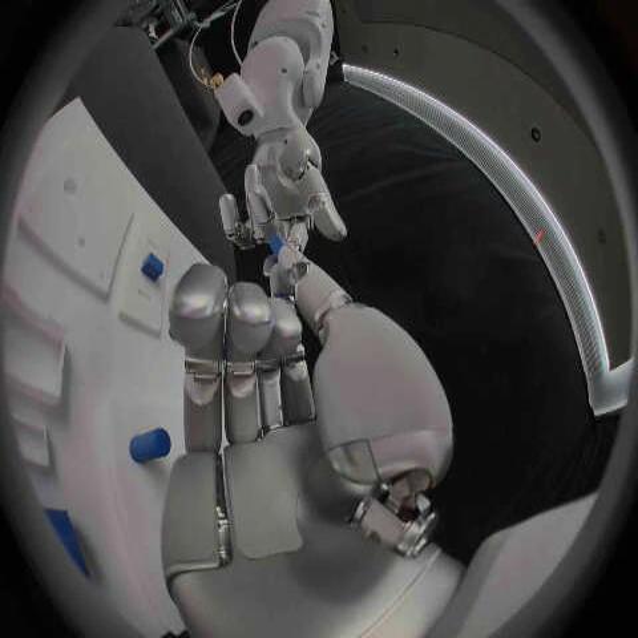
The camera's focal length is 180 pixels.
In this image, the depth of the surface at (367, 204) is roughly 87 centimetres.
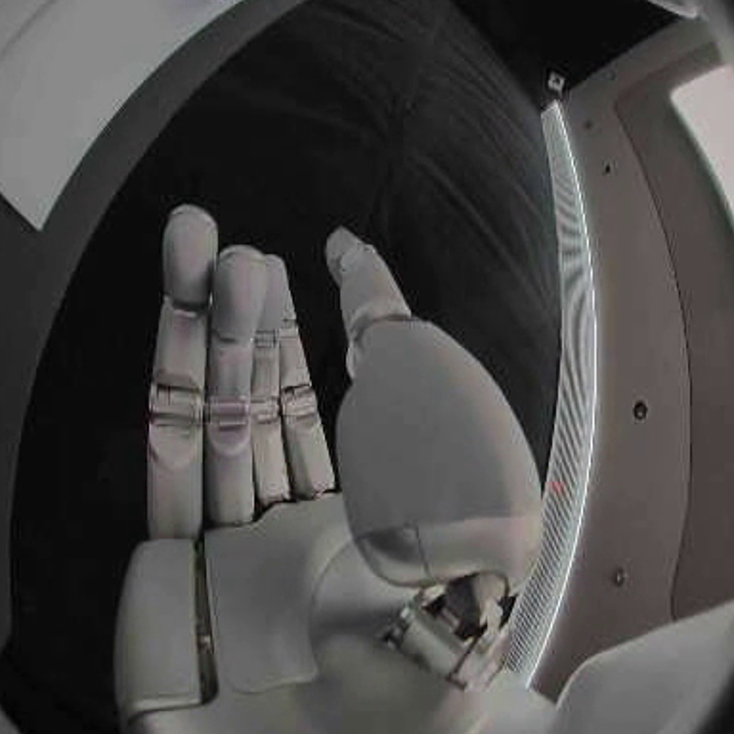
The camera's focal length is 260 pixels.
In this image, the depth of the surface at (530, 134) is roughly 144 centimetres.
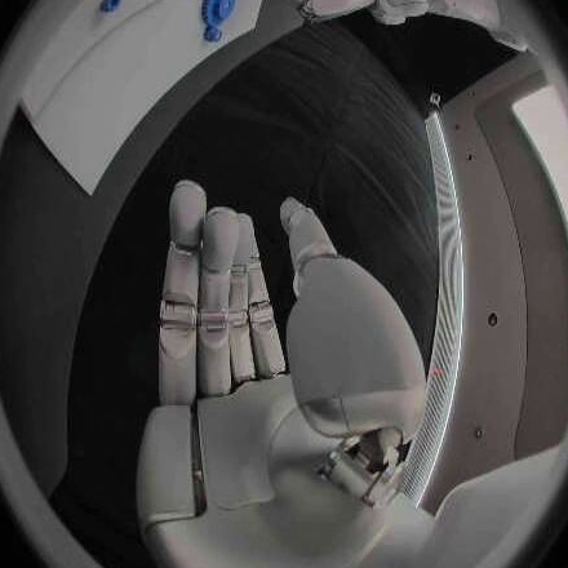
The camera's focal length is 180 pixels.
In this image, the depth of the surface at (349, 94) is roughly 88 centimetres.
